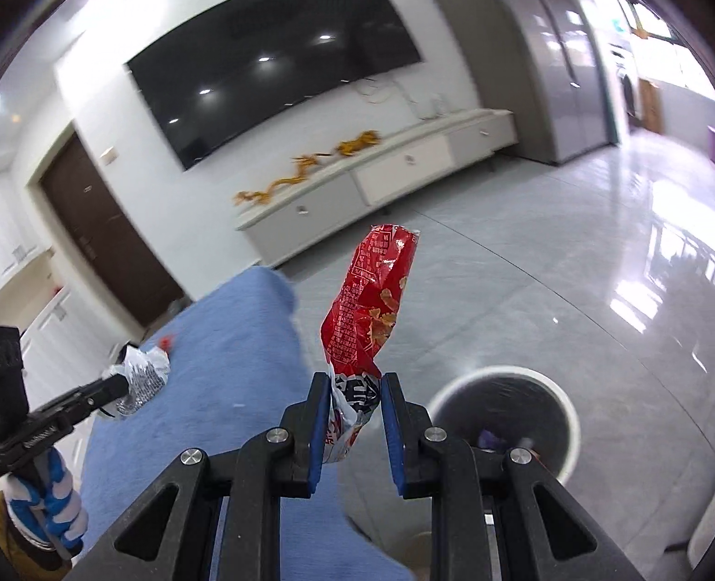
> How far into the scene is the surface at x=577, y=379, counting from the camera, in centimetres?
roughly 53.4 centimetres
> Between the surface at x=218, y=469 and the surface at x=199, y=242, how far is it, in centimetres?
roughly 178.8 centimetres
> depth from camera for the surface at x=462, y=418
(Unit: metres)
roughly 0.442 metres
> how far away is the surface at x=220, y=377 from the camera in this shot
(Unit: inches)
roughly 13.4 inches
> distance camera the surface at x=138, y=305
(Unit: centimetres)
roughly 209.7 centimetres
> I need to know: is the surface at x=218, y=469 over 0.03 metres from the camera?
yes
